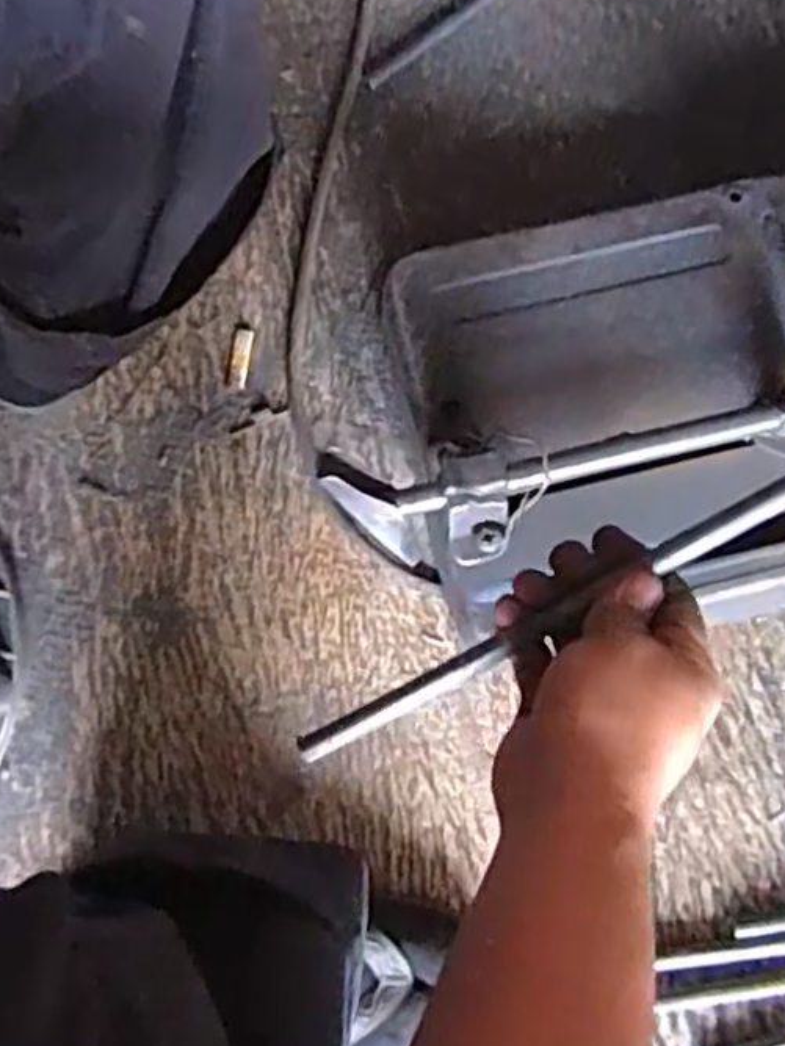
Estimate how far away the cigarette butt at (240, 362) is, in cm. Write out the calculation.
Opposite edges: (245, 324), (234, 392)
Real span ≈ 4.5 cm
Apparent span = √((245 − 234)² + (392 − 324)²) = 69 px
Focal length ≈ 1000 px
Depth = focal length × real span ÷ apparent span = 1000 × 4.5 ÷ 69 = 65.2 cm
